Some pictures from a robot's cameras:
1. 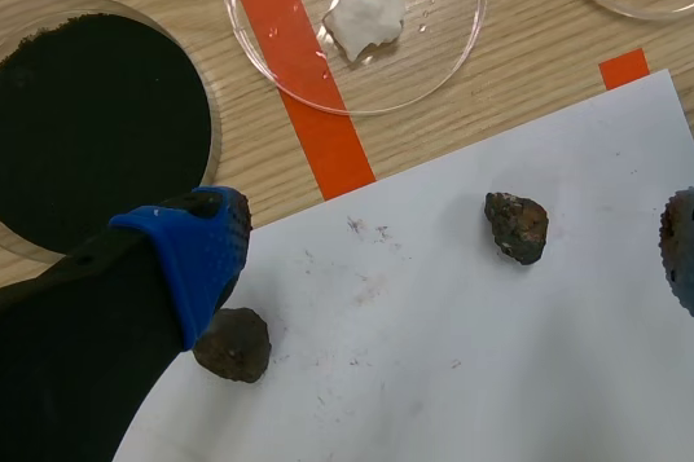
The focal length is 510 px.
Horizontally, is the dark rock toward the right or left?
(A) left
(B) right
(B) right
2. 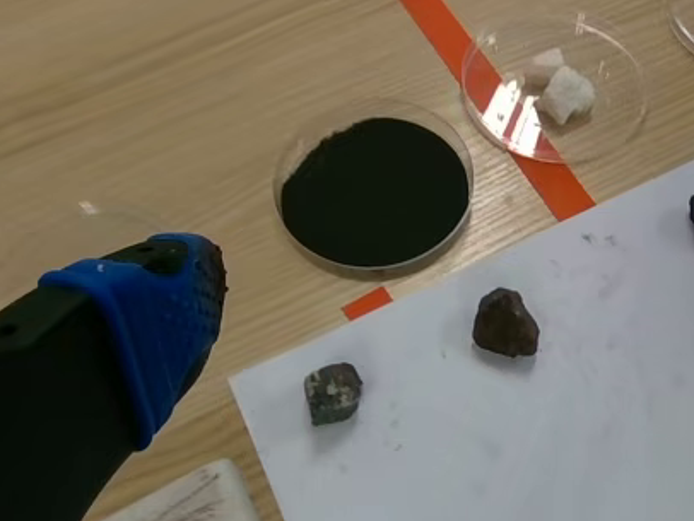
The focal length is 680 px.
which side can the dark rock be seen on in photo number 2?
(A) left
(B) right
(B) right
